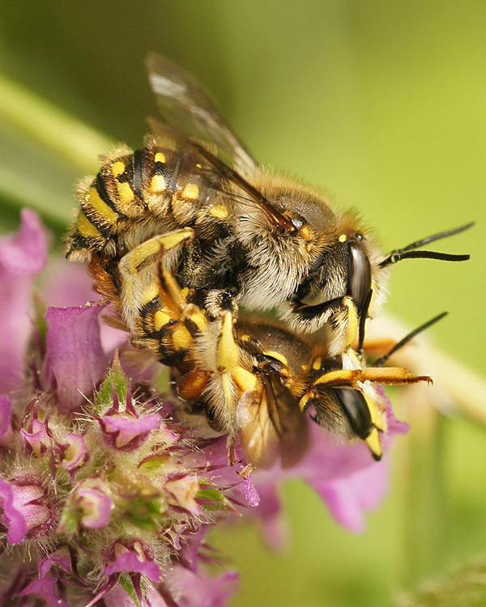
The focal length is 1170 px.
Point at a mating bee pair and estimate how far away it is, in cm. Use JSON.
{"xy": [229, 260], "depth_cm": 4.8}
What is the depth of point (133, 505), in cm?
4.3
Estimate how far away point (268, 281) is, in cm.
4.8
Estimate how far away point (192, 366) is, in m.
0.05
